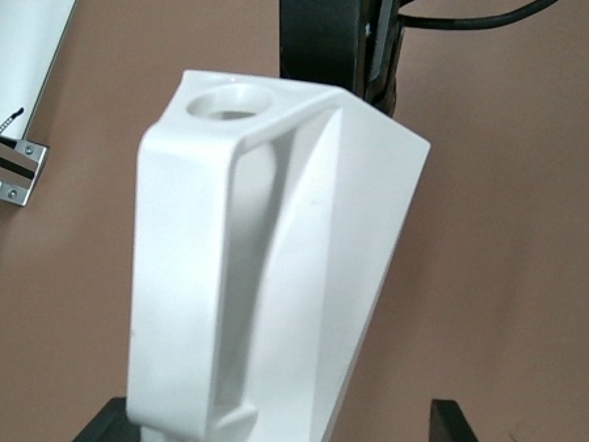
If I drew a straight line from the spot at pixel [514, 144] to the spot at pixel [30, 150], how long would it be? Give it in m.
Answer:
0.593
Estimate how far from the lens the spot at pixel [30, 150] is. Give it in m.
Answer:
0.646
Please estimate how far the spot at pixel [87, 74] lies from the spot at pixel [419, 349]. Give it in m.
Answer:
0.538
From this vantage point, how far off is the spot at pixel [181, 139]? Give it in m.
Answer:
0.095
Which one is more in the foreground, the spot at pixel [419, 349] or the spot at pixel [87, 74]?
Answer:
spot at pixel [419, 349]
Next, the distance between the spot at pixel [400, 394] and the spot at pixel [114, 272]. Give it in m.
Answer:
0.369
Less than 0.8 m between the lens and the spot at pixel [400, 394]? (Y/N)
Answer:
Y
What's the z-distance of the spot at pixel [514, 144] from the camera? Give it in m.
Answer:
0.599
